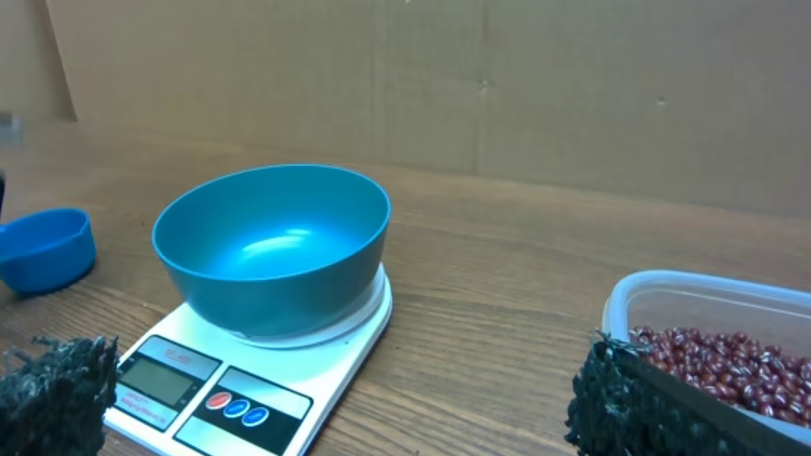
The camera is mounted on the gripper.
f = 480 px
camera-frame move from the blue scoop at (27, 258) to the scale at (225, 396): 0.20 m to the right, 0.07 m down and 0.11 m back
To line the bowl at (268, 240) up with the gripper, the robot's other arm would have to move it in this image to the right.
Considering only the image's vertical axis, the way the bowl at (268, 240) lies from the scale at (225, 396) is up.
